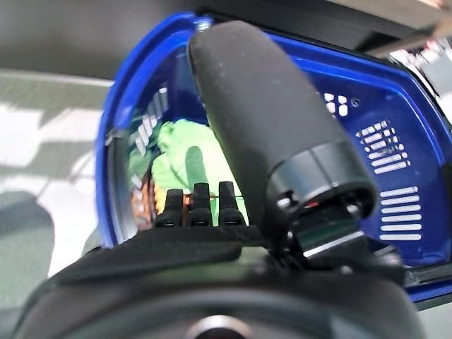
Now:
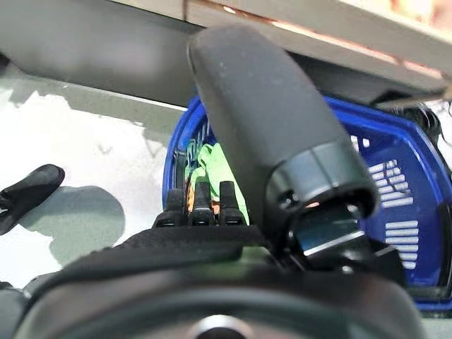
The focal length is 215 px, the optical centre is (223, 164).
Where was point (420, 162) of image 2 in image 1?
[418, 118]
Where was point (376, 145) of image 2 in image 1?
[366, 104]
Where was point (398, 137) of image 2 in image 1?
[391, 91]
